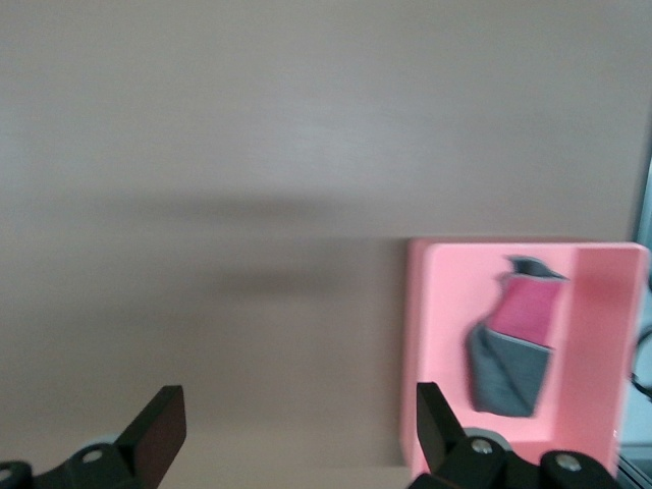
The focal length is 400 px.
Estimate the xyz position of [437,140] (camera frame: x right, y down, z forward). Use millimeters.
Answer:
(135, -131, 486)

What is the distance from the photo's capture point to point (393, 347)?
531 mm

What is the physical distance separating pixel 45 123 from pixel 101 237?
0.15 m

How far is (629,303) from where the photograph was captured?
441 millimetres

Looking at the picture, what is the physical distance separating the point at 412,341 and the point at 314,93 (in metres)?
0.32

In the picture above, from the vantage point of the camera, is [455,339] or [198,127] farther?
[455,339]

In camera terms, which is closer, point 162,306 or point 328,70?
point 328,70

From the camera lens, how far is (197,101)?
463 millimetres

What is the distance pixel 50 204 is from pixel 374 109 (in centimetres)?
41.0

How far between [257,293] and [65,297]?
0.24 m

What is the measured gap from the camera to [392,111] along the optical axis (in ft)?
1.56

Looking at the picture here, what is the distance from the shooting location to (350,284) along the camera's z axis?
51.2cm

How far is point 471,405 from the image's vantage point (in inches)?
21.57

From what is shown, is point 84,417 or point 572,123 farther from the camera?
point 84,417

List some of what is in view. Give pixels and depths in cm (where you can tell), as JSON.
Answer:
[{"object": "cloth", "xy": [515, 346], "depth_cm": 49.6}, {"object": "bin", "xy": [434, 335]}]

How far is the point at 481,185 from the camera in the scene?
498mm

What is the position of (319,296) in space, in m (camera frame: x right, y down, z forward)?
(-0.012, 0.066, 0.513)

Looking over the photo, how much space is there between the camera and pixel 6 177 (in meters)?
0.47
